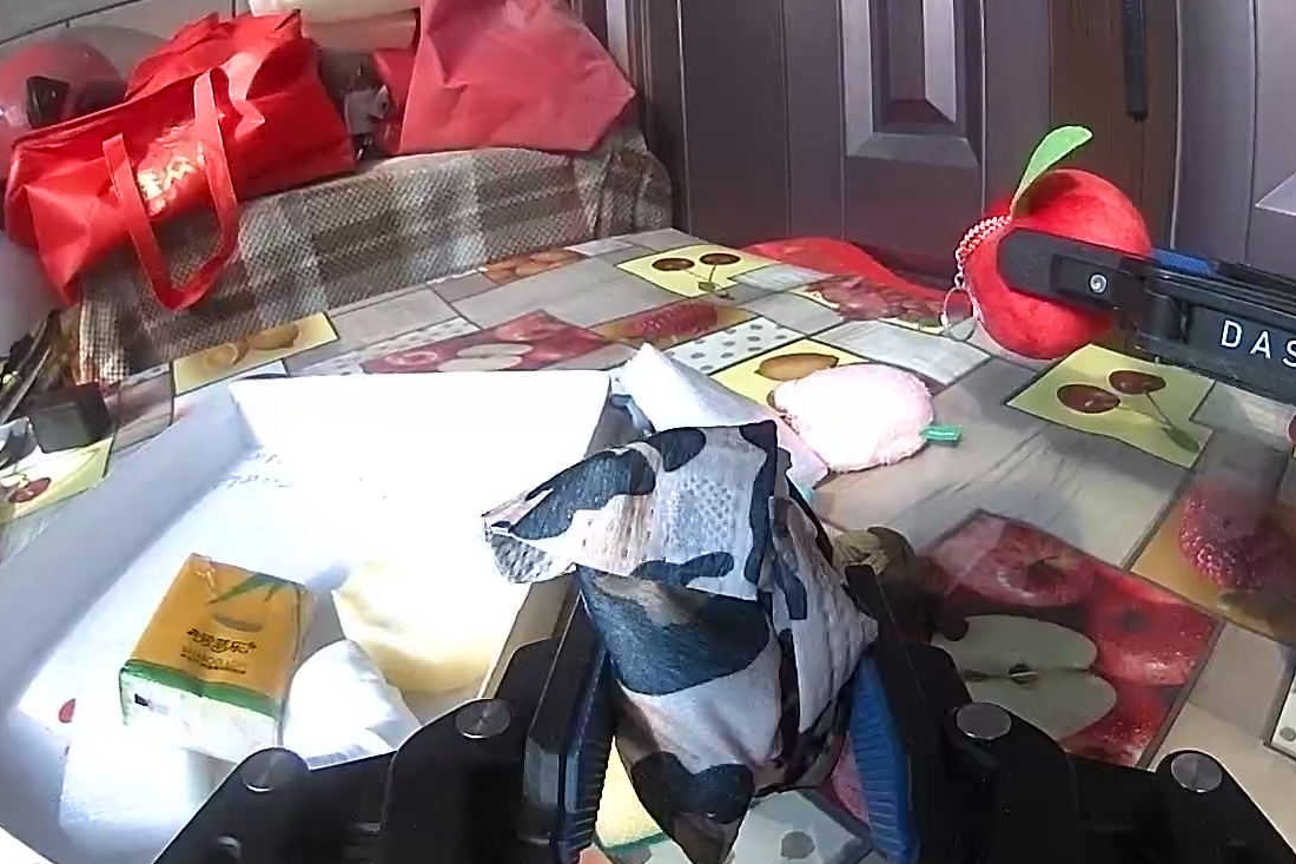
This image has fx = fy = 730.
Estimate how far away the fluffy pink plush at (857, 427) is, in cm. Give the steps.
Actual span: about 5.1 cm
Edge pixels: (842, 365), (868, 468)
Span in pixels = sqrt((868 - 842)^2 + (468 - 365)^2) = 106 px
Depth = focal length * actual span / span in pixels = 730 * 5.1 / 106 = 35.1 cm
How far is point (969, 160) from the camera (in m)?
0.773
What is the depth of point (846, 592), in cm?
10.2
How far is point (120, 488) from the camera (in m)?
0.270
